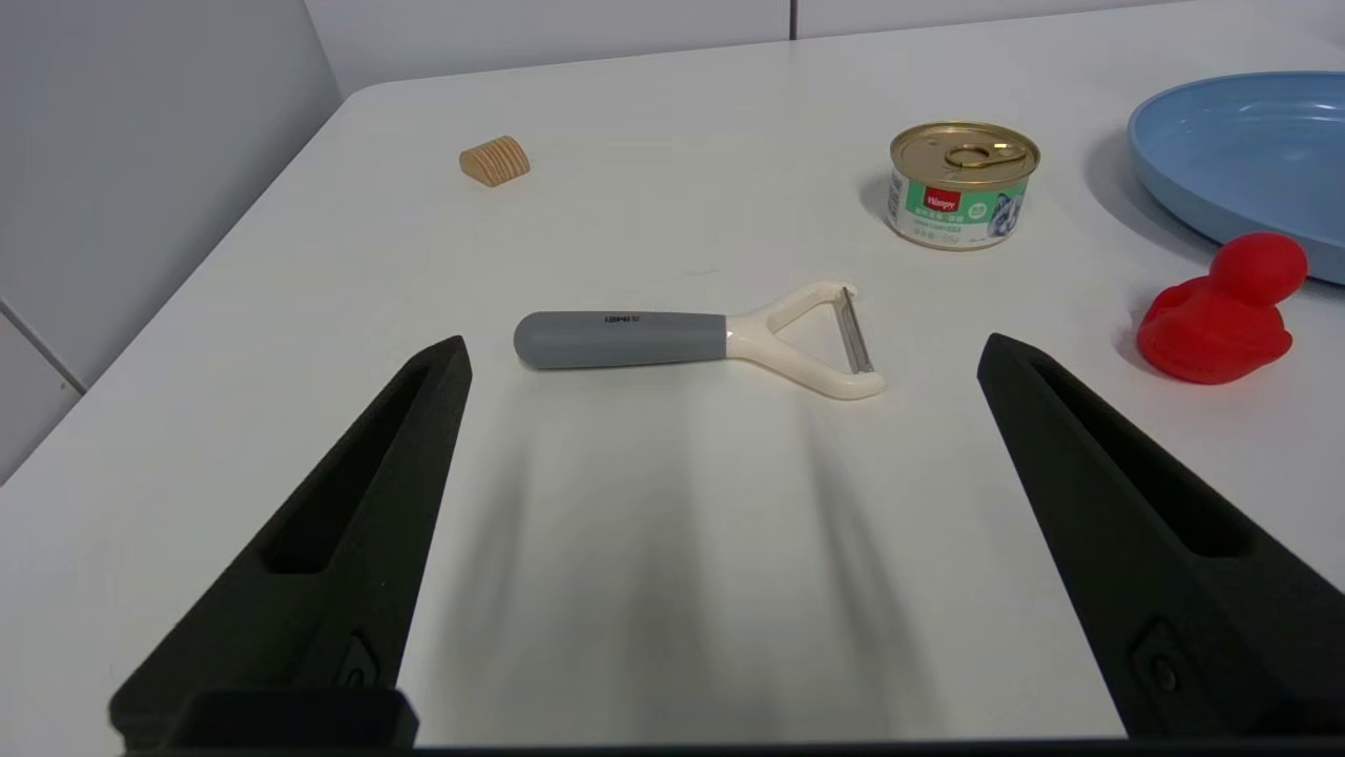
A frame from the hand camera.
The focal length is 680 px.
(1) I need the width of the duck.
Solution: 36 mm
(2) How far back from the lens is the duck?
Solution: 233 mm
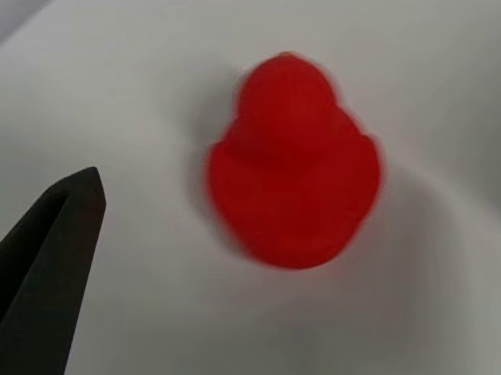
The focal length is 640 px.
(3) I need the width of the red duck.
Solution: 45 mm
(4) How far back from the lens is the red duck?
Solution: 165 mm
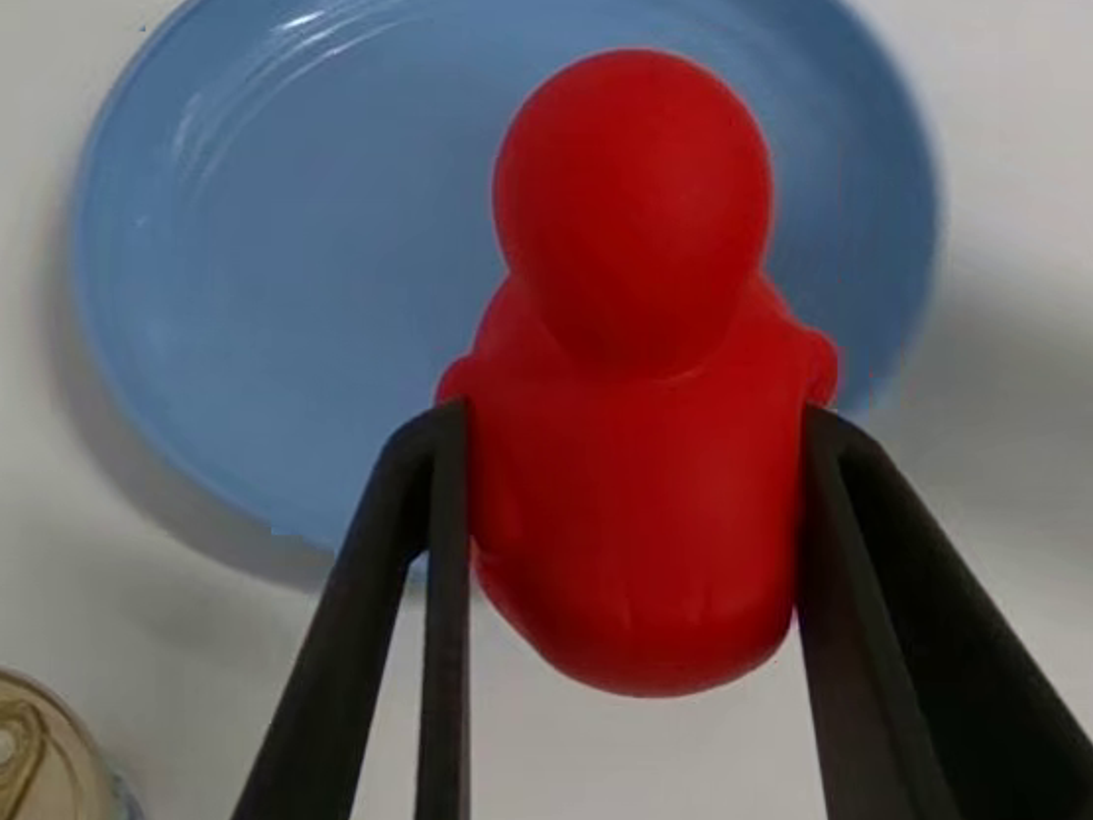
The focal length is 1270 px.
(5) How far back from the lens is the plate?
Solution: 323 mm
